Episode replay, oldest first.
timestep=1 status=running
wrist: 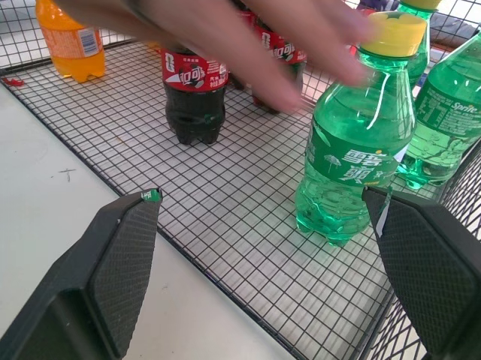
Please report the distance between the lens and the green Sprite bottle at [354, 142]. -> 16.9 centimetres
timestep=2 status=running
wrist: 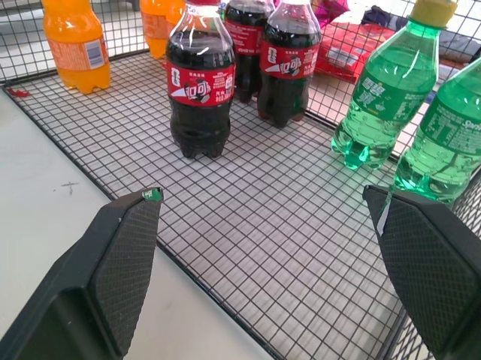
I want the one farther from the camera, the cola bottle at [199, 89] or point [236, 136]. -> point [236, 136]
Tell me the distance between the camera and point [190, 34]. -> 24.2 centimetres
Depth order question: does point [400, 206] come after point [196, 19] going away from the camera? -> no
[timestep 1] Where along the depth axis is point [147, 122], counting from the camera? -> 34.7 centimetres
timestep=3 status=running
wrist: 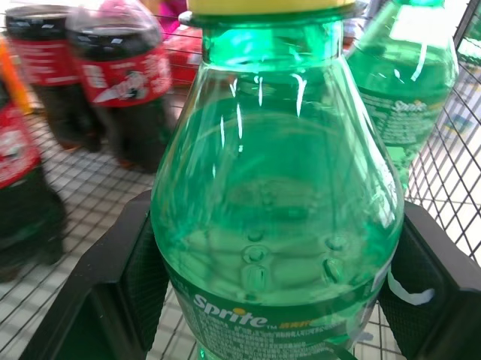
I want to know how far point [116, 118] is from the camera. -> 22.0 centimetres
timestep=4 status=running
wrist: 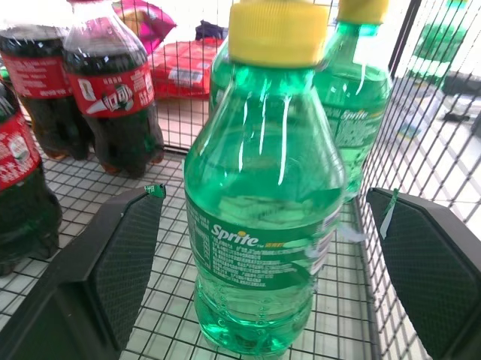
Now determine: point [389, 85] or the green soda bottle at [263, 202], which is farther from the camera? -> point [389, 85]
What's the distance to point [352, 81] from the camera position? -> 18.1 centimetres
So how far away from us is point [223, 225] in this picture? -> 9.9 centimetres
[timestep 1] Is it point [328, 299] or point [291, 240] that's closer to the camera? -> point [328, 299]
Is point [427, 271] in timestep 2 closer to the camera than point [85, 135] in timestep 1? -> yes
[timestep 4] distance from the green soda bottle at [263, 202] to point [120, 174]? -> 23.6 centimetres
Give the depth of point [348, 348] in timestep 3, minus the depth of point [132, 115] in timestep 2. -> -29.7 centimetres
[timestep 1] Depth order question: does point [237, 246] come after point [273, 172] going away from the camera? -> no
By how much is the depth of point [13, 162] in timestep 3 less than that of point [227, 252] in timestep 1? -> 8.6 centimetres
